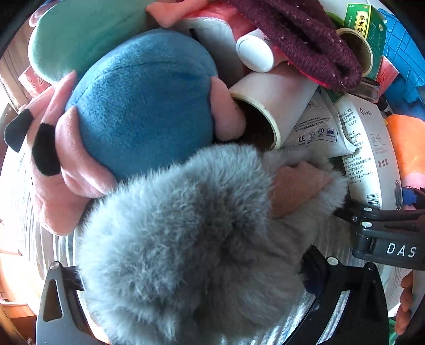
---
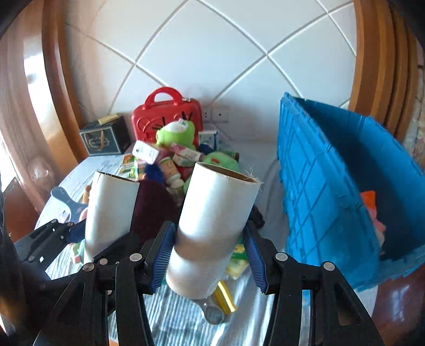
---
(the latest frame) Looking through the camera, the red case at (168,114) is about 60.9 cm away.
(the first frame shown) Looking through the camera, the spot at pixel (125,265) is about 4.4 cm away.
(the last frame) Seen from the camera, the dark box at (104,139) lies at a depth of 72.5 cm.
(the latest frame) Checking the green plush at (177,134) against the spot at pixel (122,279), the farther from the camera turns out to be the green plush at (177,134).
